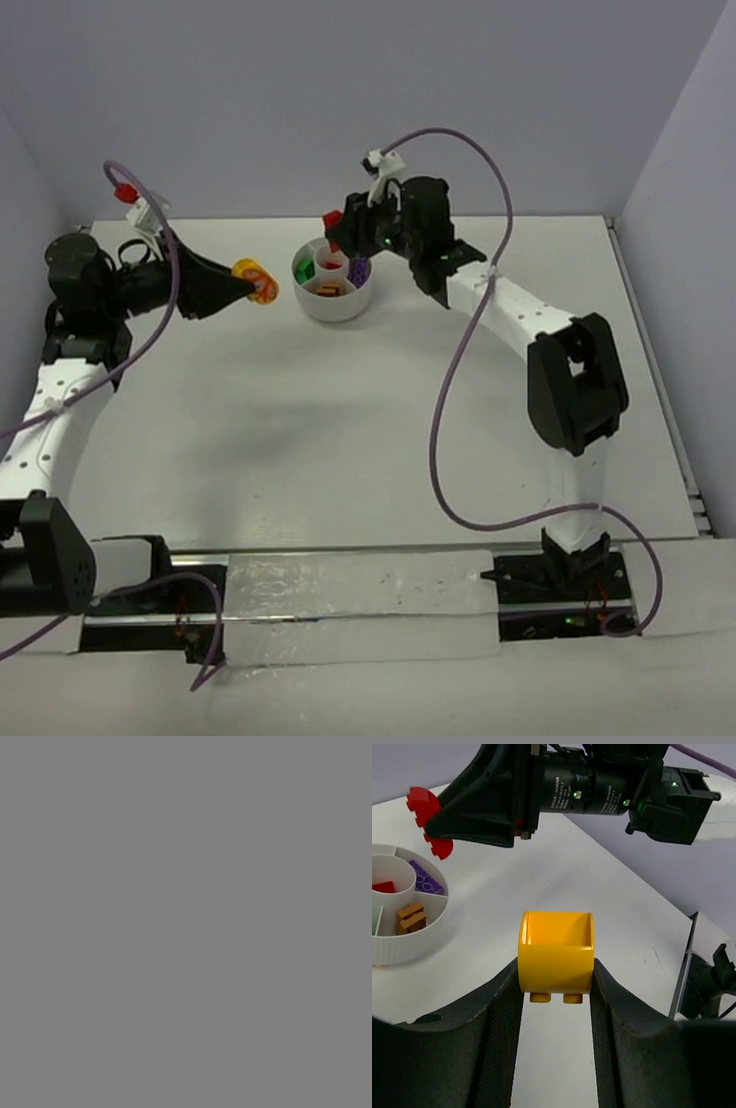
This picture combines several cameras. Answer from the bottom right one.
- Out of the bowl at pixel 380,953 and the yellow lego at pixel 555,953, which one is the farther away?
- Ranking the bowl at pixel 380,953 and the yellow lego at pixel 555,953 by depth, the farther comes out as the bowl.
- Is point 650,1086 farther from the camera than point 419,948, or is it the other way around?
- Of point 650,1086 and point 419,948, the more remote from the camera is point 419,948.
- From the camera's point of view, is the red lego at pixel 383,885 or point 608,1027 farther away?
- Out of point 608,1027 and the red lego at pixel 383,885, the one further from the camera is the red lego at pixel 383,885.
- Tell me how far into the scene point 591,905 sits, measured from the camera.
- In camera coordinates, point 591,905 has a depth of 67.9 centimeters.
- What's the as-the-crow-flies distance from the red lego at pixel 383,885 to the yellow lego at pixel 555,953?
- Between the red lego at pixel 383,885 and the yellow lego at pixel 555,953, the distance is 35.1 centimeters.
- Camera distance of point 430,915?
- The camera depth at point 430,915 is 41.7 centimeters.
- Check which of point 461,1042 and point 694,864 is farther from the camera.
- Given point 461,1042 and point 694,864, the farther one from the lens is point 694,864.
